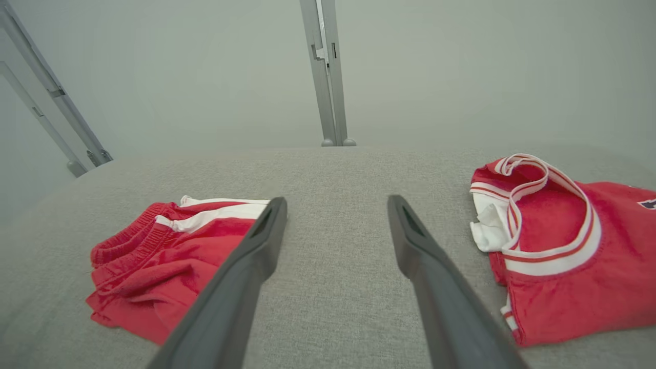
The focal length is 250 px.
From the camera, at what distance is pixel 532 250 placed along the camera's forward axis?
0.649 feet

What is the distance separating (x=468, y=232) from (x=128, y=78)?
1060mm

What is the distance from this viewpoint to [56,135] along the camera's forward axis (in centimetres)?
91.4

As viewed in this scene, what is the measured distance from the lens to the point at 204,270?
0.698 ft

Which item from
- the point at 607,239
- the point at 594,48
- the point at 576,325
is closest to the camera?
the point at 576,325

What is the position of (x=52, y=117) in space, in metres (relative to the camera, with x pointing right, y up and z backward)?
(-1.048, 0.250, -0.902)

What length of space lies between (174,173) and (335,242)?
35.4 centimetres

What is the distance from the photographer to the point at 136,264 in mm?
235

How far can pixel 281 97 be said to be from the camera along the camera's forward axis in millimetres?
743

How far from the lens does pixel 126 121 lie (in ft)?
3.063

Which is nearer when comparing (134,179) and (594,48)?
(134,179)

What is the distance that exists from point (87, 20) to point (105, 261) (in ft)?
3.030

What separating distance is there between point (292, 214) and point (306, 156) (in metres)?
0.164

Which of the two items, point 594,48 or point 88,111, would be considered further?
point 88,111

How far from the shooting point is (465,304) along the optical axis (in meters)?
0.063

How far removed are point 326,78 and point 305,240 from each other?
0.534m

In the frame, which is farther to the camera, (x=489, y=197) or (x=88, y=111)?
(x=88, y=111)

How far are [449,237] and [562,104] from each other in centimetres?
60.8

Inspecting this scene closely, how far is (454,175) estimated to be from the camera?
0.345 m

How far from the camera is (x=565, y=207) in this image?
0.226 metres

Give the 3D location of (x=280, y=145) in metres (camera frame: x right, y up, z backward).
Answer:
(-0.160, 0.126, -0.847)

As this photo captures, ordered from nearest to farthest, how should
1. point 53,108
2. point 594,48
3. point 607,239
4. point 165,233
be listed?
point 607,239, point 165,233, point 594,48, point 53,108

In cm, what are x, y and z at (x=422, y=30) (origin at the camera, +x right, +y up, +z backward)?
(21.3, 34.9, -56.9)
